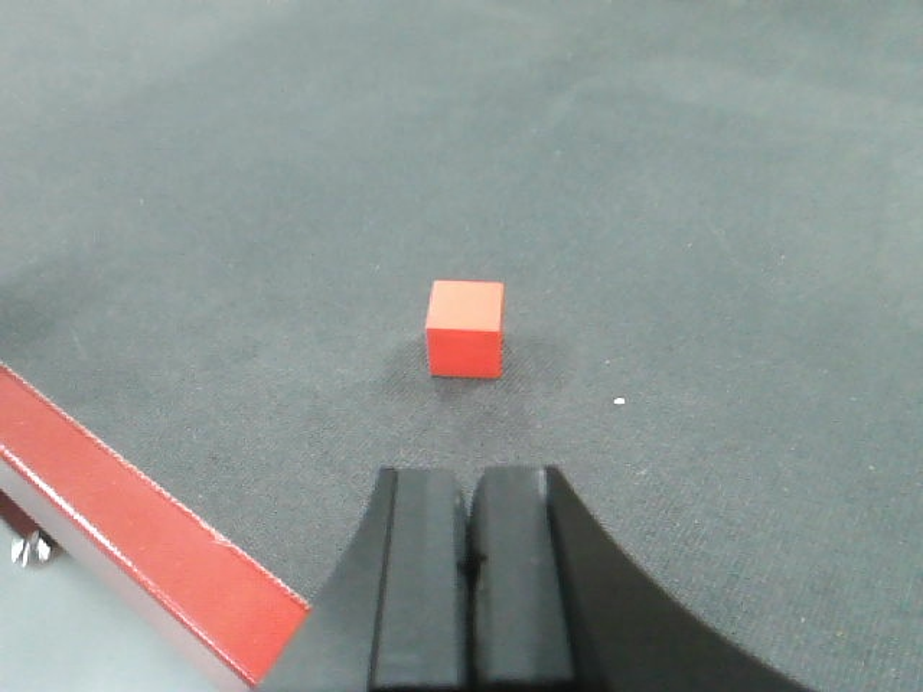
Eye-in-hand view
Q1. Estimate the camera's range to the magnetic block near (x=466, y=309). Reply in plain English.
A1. From the lens, the magnetic block near (x=466, y=309) is about 33.9 cm away.

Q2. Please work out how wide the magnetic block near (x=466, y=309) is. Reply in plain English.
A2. Measured across, the magnetic block near (x=466, y=309) comes to 3.6 cm.

